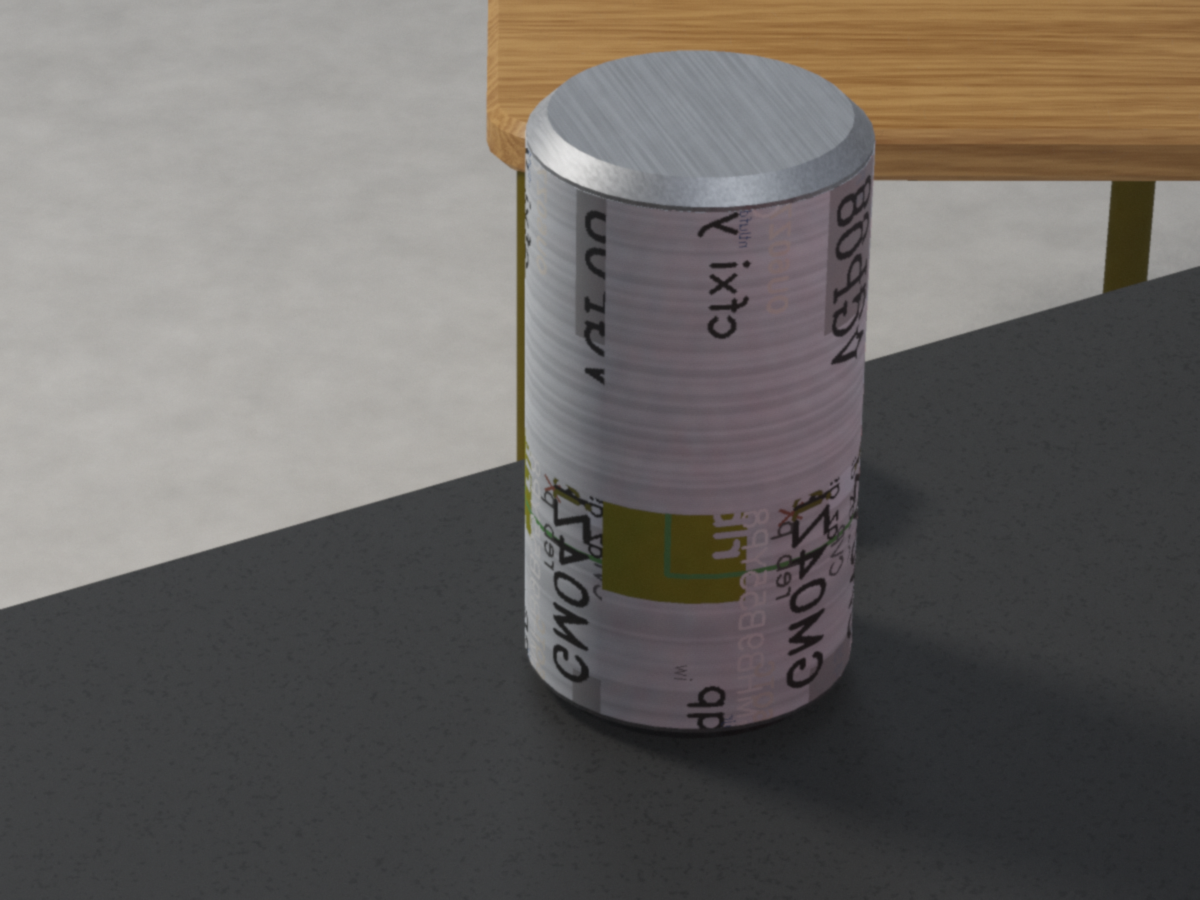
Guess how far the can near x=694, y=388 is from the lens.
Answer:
Roughly 0.74 m.
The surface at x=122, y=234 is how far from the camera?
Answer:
Roughly 2.99 m.
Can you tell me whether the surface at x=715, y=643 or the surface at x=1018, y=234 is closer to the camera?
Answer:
The surface at x=715, y=643.
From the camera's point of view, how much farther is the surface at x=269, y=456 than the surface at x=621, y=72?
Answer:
Roughly 1.93 m.
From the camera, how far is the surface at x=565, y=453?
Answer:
Roughly 0.76 m.
